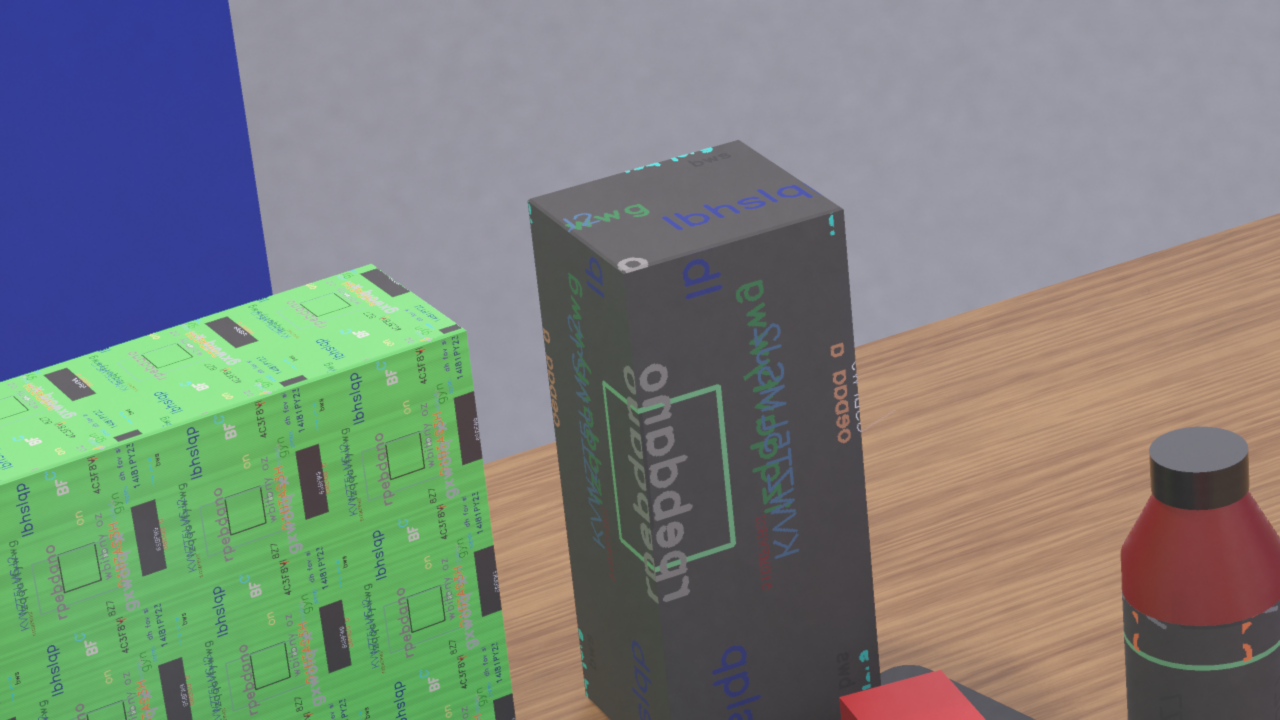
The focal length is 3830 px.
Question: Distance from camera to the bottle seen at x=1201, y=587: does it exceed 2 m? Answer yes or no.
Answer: No

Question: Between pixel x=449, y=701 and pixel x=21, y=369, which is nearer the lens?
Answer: Pixel x=449, y=701

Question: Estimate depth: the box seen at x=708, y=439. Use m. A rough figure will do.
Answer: Approx. 1.2 m

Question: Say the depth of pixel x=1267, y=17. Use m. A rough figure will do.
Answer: Approx. 3.6 m

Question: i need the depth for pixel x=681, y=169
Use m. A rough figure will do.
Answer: Approx. 1.2 m

